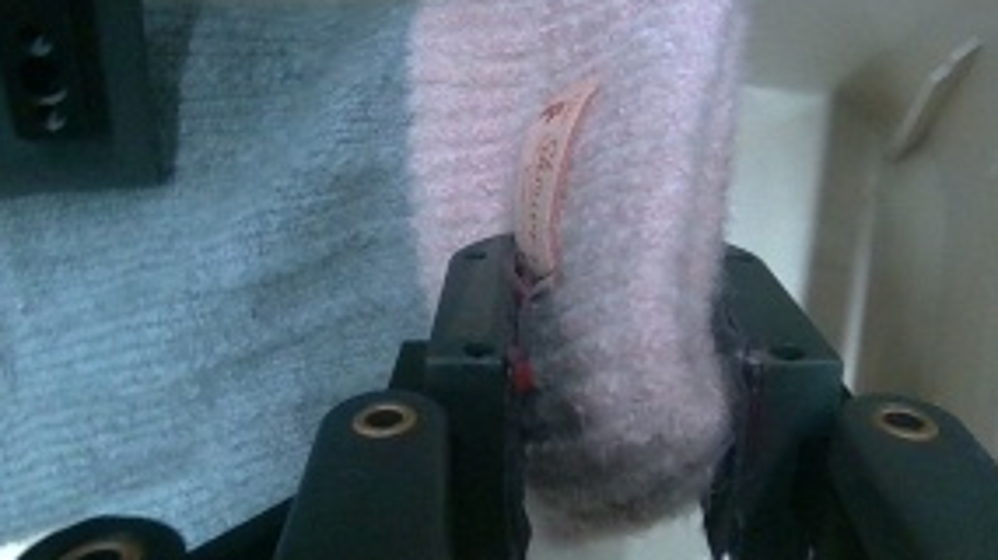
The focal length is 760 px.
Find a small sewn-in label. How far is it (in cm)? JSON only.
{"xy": [551, 131], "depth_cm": 10.5}
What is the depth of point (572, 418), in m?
0.088
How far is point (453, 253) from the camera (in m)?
0.101
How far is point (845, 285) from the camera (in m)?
0.159
